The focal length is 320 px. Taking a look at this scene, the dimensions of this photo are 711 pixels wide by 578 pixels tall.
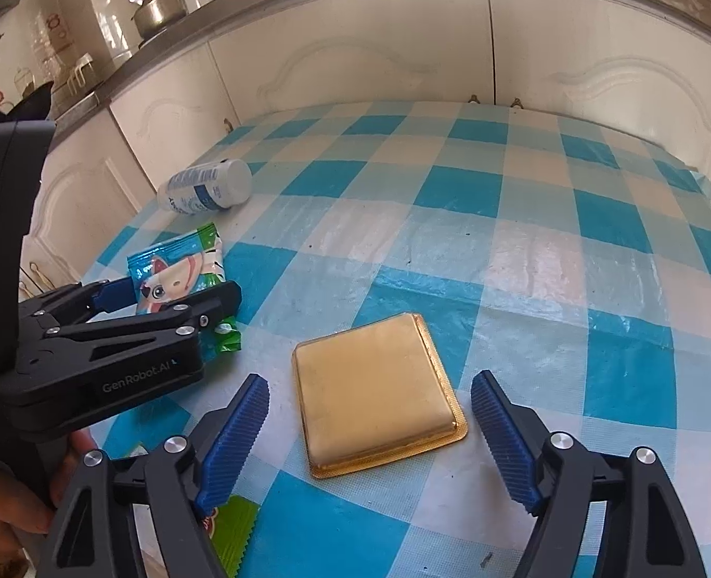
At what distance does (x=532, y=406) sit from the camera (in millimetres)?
108

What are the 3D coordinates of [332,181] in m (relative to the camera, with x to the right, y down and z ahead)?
(-0.019, -0.085, 0.244)

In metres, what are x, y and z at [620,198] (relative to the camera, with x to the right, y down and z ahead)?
(0.198, -0.070, 0.172)

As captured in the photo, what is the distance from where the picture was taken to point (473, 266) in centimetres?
16.0

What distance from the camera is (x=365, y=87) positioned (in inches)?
14.12

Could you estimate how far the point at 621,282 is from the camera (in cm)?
13.1

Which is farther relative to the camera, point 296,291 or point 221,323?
point 296,291

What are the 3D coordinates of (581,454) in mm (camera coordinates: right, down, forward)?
(56, 41, 57)

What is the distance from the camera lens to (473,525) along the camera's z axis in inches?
3.32

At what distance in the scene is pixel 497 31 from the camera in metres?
0.237

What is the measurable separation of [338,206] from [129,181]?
759 millimetres

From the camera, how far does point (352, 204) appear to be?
0.714ft

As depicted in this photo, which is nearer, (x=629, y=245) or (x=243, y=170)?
(x=629, y=245)

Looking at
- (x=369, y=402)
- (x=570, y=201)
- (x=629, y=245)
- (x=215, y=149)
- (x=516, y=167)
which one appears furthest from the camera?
(x=215, y=149)

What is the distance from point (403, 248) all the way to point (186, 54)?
0.521 meters

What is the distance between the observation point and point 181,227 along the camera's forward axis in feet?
0.845

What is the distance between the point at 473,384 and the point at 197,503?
102mm

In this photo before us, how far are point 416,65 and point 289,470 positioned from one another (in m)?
0.405

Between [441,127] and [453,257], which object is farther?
[441,127]

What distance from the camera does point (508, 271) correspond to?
6.03 inches

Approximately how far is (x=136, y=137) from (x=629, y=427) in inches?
36.00

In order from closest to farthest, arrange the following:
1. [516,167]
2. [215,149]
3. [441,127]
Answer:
[516,167]
[441,127]
[215,149]

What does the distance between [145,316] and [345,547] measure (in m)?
0.116
